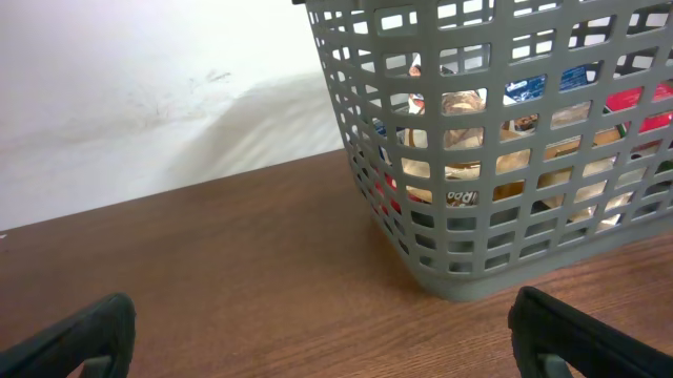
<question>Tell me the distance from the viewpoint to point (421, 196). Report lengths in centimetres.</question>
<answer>around 24.7 centimetres</answer>
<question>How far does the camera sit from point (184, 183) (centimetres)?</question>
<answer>around 60.6 centimetres</answer>
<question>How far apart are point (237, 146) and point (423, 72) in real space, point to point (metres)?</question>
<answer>around 0.469 metres</answer>
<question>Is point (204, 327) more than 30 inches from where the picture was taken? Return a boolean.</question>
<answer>false</answer>
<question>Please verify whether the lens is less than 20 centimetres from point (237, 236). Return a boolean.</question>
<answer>false</answer>
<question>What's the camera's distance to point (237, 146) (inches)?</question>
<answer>around 23.4 inches</answer>
